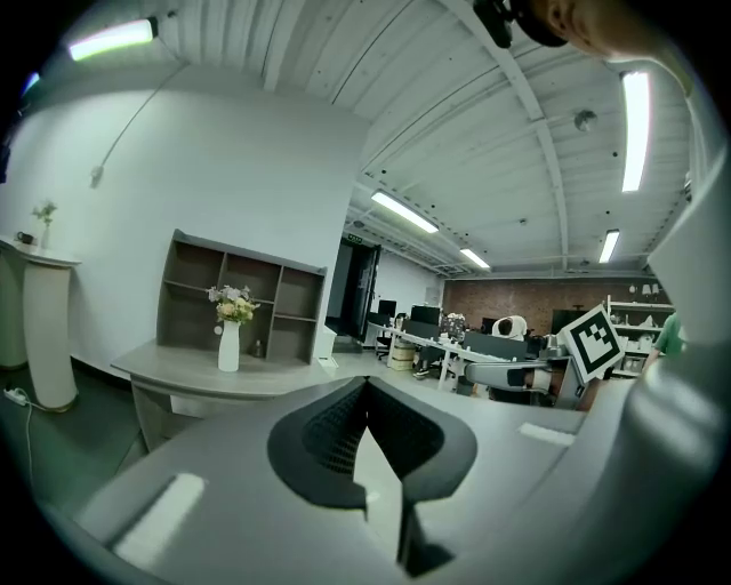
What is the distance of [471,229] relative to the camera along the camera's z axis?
2867 millimetres

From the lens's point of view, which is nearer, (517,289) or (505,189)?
(505,189)

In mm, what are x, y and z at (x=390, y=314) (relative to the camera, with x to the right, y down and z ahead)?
(529, 461, 3572)

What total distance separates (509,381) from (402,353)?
124.97 inches

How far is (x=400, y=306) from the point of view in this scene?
4590 mm

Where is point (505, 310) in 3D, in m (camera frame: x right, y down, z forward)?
(3.769, 0.465, 3.860)

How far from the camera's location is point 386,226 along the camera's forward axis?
3184 mm

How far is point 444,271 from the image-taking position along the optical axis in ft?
16.591

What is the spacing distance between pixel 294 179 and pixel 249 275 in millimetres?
694

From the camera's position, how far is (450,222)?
2.834m

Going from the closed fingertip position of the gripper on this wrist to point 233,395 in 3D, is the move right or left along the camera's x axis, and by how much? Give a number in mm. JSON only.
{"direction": "left", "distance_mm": 488}

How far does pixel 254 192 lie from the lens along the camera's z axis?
86.0cm

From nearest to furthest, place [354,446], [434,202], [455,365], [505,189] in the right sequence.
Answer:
1. [354,446]
2. [505,189]
3. [434,202]
4. [455,365]

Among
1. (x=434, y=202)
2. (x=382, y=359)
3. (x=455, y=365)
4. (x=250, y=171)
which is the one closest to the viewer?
(x=250, y=171)

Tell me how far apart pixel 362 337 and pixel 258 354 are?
2958 mm

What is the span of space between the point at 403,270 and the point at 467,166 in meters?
3.211

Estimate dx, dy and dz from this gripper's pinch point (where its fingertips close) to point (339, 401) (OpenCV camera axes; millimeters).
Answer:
(-20, 0, -34)

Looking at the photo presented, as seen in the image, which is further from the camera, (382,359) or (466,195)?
(382,359)

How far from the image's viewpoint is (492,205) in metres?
2.048

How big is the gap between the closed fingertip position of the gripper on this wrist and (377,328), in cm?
380.4

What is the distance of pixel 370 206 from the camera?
2769mm

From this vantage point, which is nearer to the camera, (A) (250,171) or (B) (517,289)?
(A) (250,171)

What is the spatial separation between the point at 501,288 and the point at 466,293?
1.056 metres

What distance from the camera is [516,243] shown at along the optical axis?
2812 millimetres

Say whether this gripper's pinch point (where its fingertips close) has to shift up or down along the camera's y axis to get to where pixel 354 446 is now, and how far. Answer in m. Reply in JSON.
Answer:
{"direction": "down", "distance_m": 0.040}

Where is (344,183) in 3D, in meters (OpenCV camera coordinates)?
(-0.156, -0.838, 1.180)

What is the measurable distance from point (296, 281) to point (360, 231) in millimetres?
2996
